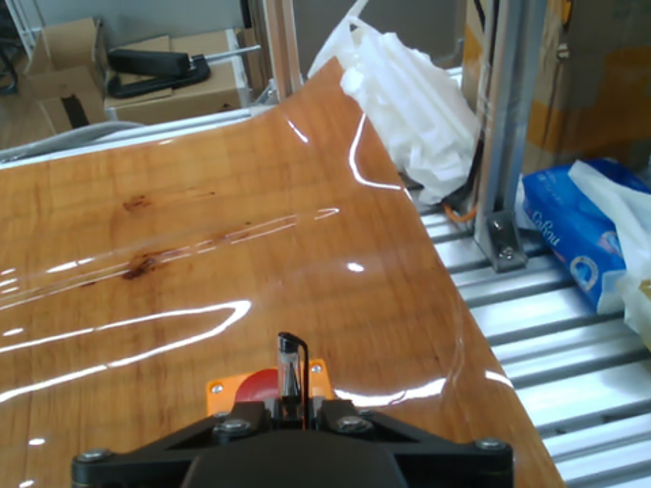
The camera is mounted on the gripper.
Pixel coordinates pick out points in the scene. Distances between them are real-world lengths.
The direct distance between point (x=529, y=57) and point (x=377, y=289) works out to 21.5 cm.
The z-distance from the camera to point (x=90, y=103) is 176.3 cm.
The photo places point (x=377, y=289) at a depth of 52.3 cm.
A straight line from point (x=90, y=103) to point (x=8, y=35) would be 148.5 cm long.
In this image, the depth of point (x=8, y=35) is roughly 286.1 cm.
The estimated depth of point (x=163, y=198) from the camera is 63.9 cm.
